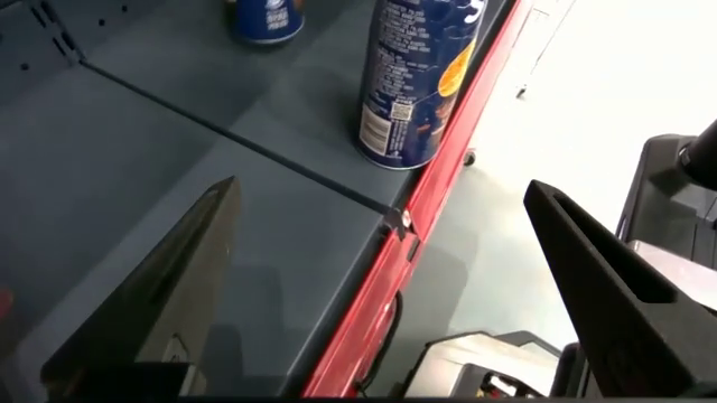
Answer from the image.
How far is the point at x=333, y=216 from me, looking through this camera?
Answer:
~24.9 cm
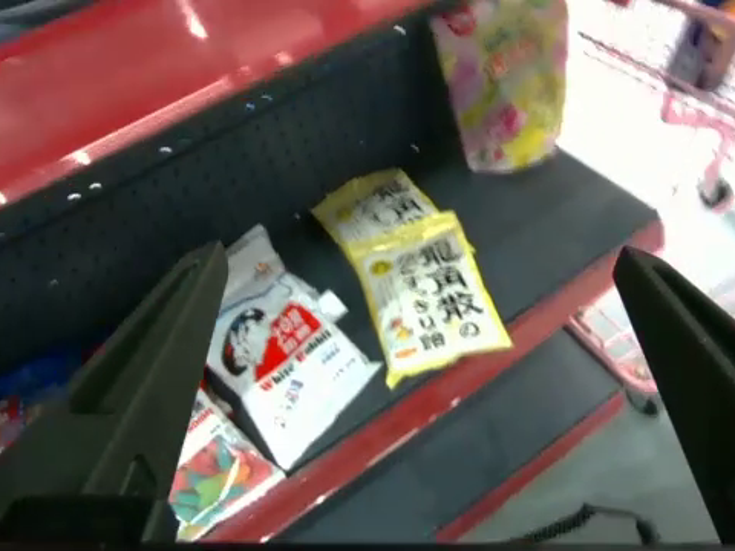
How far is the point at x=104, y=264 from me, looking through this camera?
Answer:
~57.2 cm
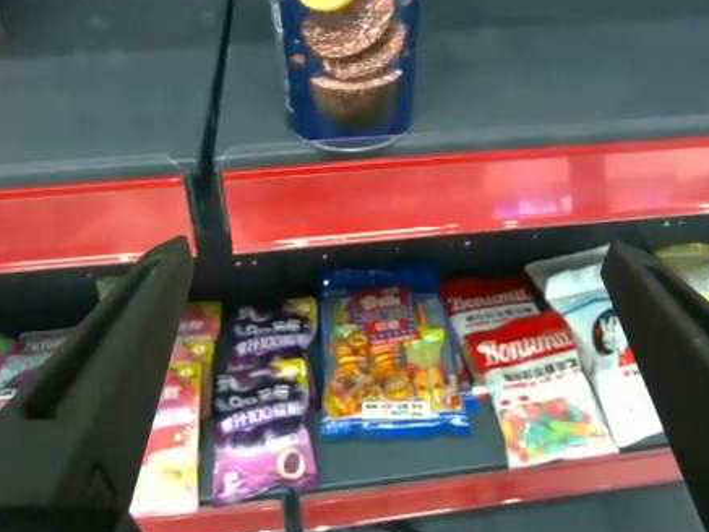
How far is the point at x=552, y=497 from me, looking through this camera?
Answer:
~58.9 cm
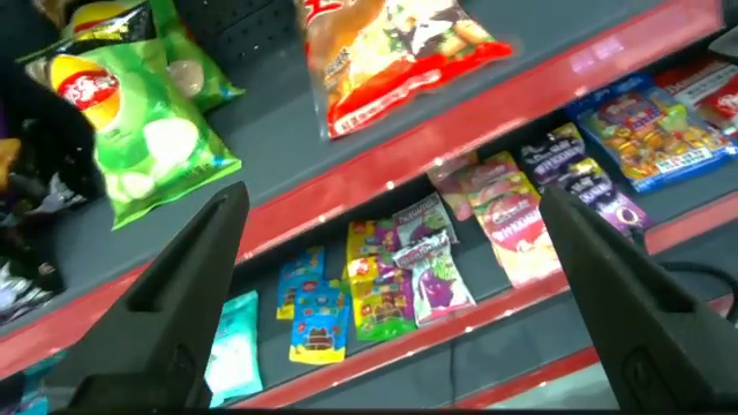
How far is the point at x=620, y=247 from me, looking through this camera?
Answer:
~9.7 cm
